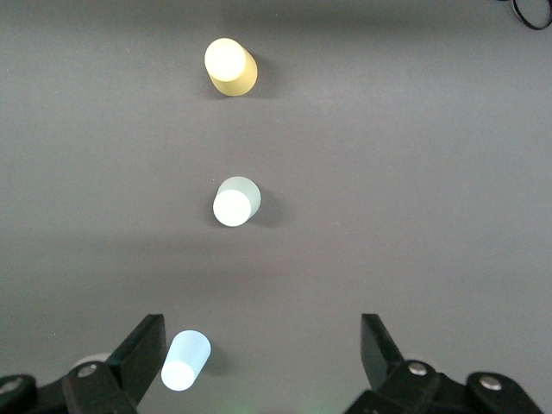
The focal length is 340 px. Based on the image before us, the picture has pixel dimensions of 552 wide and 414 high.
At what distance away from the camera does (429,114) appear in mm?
550

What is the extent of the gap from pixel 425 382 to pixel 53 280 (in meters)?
0.703

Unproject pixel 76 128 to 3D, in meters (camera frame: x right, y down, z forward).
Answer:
(-0.343, -0.135, 0.562)

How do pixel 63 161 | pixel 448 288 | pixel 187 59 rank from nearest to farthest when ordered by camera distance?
pixel 187 59, pixel 63 161, pixel 448 288

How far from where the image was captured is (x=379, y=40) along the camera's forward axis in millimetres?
529

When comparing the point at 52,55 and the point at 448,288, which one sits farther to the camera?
the point at 448,288

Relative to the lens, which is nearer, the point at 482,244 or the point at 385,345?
the point at 385,345

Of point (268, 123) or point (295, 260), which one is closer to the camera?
point (268, 123)

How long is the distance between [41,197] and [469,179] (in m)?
0.749

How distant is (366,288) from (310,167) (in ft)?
0.809

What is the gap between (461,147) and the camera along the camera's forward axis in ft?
1.837

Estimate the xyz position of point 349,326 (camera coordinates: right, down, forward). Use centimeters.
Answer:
(13.5, 22.4, 62.9)

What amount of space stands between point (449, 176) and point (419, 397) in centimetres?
55.2

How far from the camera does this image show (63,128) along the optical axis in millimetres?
562

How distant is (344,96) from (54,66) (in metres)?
0.478

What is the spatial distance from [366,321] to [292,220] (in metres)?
0.448

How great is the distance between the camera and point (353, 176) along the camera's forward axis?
0.573 m

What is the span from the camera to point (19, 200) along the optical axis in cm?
58.8

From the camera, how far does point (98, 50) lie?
53.7cm

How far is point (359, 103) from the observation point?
548 millimetres

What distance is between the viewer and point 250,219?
59.0 centimetres

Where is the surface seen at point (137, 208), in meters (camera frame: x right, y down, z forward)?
(-0.249, 0.000, 0.588)

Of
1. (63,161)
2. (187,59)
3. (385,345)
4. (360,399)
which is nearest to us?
(360,399)
